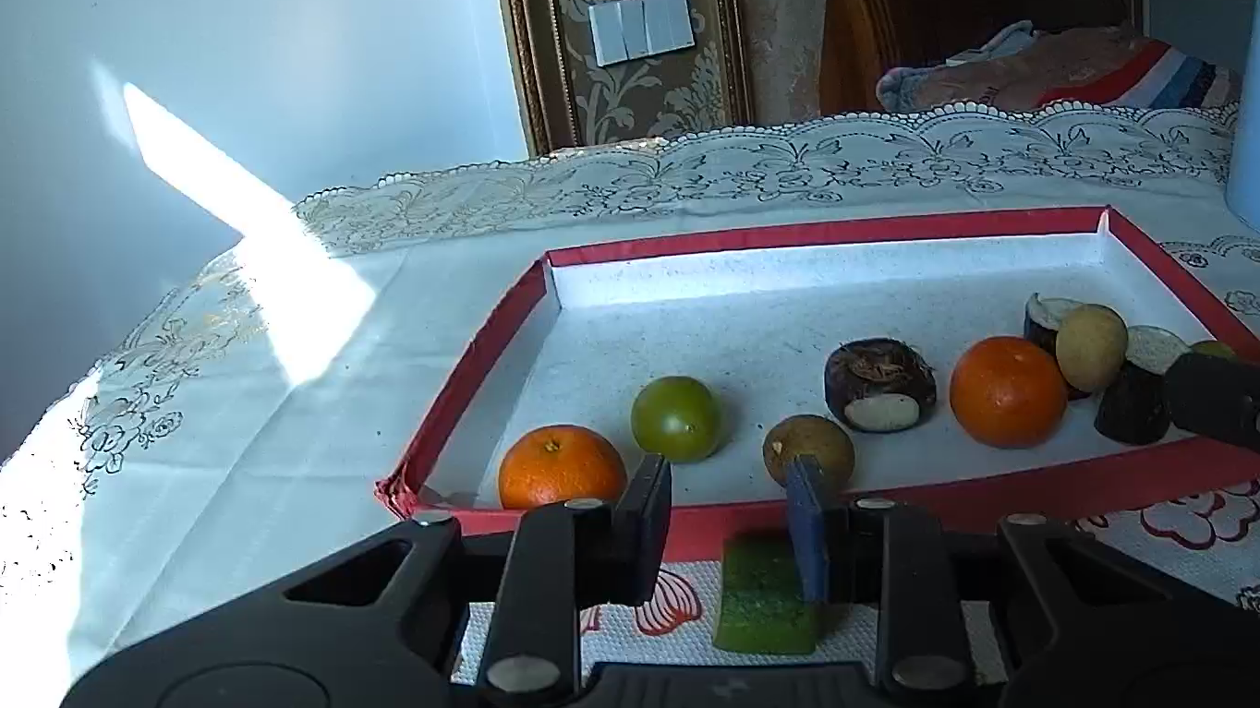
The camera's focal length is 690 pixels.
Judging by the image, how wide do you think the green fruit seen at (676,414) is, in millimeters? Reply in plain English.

From the image, the width of the green fruit seen at (676,414) is estimated at 32 mm.

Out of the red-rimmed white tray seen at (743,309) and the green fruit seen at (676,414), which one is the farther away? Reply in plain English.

Between the green fruit seen at (676,414) and the red-rimmed white tray seen at (743,309), the one that lies farther from the camera is the red-rimmed white tray.

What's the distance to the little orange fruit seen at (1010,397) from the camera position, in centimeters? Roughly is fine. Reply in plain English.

The distance between the lens and the little orange fruit seen at (1010,397) is 22 cm.

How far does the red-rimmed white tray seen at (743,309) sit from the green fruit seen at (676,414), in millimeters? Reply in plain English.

Straight-line distance, the green fruit seen at (676,414) to the red-rimmed white tray seen at (743,309): 120 mm.

